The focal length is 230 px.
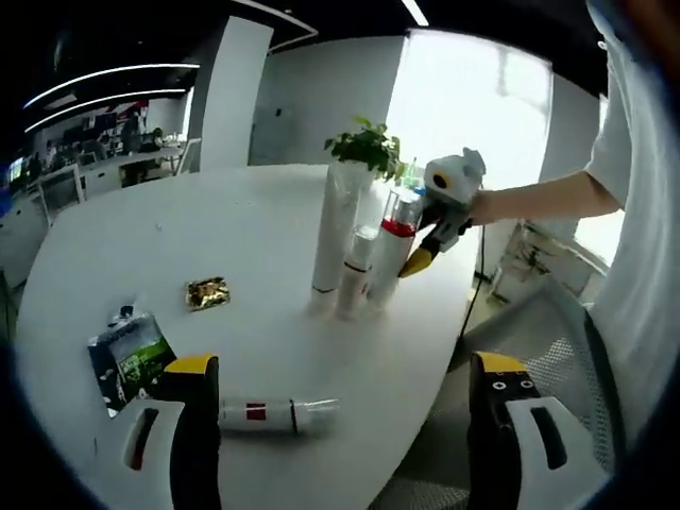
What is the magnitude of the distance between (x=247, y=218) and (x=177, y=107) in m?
6.230

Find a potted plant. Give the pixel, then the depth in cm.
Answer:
[368,143], 93.2 cm

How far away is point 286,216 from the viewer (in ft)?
1.864

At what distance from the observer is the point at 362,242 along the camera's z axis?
238 mm

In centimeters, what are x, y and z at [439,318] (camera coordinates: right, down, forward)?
(14.9, 9.9, 32.5)

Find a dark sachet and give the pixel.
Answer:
[126,359]

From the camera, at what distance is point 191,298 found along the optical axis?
25.1 centimetres

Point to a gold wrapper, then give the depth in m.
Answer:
[206, 292], 0.268 m

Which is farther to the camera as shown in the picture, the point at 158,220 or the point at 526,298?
the point at 158,220

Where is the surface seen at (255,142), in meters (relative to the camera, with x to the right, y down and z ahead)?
(-1.503, -1.892, 3.252)

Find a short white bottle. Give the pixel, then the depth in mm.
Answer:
(357, 274), 250 mm

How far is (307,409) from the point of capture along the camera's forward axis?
0.150m

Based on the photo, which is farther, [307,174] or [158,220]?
[307,174]

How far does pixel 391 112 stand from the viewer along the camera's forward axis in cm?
218.5

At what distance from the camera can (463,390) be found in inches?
8.24

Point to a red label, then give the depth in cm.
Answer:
[256,411], 13.5 cm

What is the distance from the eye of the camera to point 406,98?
2.035 meters

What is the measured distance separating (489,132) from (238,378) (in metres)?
2.613

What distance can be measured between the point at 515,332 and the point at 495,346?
0.108 feet

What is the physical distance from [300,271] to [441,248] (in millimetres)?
221

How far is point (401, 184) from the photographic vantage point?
1.502 metres

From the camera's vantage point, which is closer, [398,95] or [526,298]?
[526,298]

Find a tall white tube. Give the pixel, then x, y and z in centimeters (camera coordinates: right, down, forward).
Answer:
(337, 228), at (-0.8, -2.8, 24.1)
